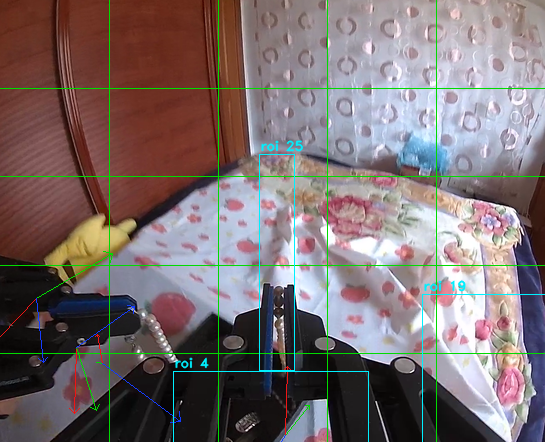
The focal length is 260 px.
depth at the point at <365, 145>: 71.1 inches
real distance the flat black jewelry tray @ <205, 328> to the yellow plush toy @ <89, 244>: 19.8 inches
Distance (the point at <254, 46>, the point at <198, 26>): 42.8 inches
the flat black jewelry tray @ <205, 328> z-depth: 9.5 inches
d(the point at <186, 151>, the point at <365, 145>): 52.3 inches
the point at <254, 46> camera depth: 70.1 inches
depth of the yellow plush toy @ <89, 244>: 21.1 inches
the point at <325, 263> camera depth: 29.3 inches
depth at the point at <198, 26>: 34.7 inches
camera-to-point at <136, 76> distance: 29.5 inches
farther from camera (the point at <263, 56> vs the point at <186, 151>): the point at <263, 56>
